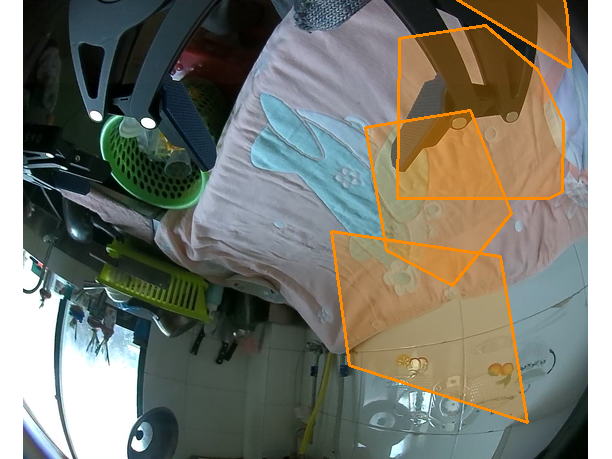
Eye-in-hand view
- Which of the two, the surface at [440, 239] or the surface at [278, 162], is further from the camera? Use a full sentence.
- Of the surface at [440, 239] and the surface at [278, 162], the one sitting further away is the surface at [440, 239].
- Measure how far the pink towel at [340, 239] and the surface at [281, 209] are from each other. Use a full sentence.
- The pink towel at [340, 239] and the surface at [281, 209] are 14.5 cm apart.
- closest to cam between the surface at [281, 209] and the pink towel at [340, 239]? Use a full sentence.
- Between the surface at [281, 209] and the pink towel at [340, 239], the one that comes first in depth is the surface at [281, 209].
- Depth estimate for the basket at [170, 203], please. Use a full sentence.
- The basket at [170, 203] lies at roughly 44.1 cm from the camera.
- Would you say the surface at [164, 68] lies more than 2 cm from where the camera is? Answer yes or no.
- yes
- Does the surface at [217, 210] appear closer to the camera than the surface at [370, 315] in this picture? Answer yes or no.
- yes
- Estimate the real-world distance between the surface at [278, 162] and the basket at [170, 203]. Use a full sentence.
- In the real scene, the surface at [278, 162] and the basket at [170, 203] are separated by 32.2 cm, point to point.
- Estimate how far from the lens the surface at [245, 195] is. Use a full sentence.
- The distance from the camera to the surface at [245, 195] is 34.4 cm.
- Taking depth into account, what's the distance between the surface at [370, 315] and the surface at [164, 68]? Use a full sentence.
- The Euclidean distance from the surface at [370, 315] to the surface at [164, 68] measures 63.6 cm.
